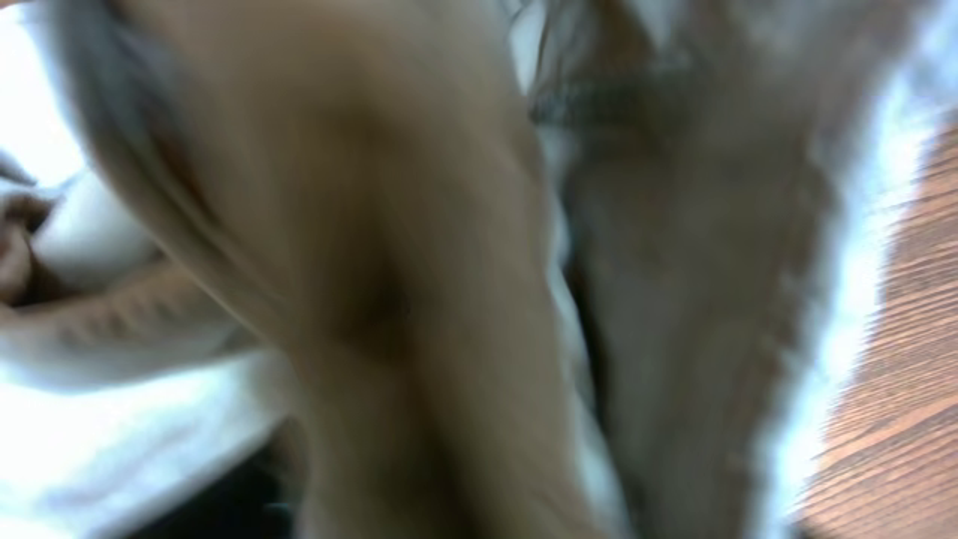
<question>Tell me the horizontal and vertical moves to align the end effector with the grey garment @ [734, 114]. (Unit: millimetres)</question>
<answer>right by 96 millimetres and up by 45 millimetres</answer>
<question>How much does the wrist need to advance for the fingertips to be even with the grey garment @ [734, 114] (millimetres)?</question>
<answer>about 118 millimetres</answer>
